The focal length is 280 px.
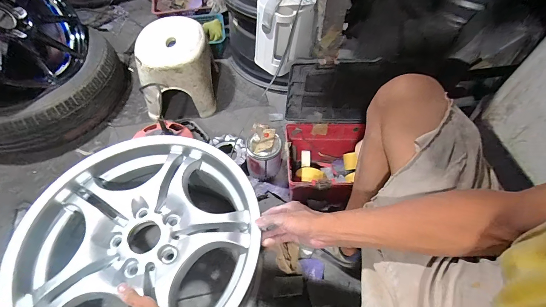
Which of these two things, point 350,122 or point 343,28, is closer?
point 343,28

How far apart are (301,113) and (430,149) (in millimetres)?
403

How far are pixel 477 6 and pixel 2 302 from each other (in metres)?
1.522

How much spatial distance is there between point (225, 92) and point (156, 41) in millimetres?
284

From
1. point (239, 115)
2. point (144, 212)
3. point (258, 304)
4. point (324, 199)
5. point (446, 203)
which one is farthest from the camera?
point (239, 115)

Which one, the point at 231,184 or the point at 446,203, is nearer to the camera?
the point at 446,203

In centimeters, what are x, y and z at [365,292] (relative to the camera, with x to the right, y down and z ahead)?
(14.6, 22.2, 44.8)

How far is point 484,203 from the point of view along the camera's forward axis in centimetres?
35.1

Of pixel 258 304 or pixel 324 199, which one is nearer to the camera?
pixel 258 304

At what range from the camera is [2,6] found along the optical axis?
0.748 meters

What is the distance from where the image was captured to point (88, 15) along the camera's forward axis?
4.106ft

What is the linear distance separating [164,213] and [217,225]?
12.0cm

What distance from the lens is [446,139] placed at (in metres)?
0.415

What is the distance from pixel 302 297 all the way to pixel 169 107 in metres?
0.736

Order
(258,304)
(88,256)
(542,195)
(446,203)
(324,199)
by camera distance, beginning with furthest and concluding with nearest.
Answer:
(324,199) → (258,304) → (88,256) → (446,203) → (542,195)

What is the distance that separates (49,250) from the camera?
53.2cm

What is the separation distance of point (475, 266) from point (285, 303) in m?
0.431

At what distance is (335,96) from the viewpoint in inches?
28.74

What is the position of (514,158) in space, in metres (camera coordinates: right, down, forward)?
(0.460, 0.009, 0.542)

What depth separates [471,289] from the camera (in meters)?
0.346

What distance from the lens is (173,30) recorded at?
896 millimetres

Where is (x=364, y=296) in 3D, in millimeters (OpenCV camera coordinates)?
(144, 227, 445)

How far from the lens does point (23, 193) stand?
2.602ft
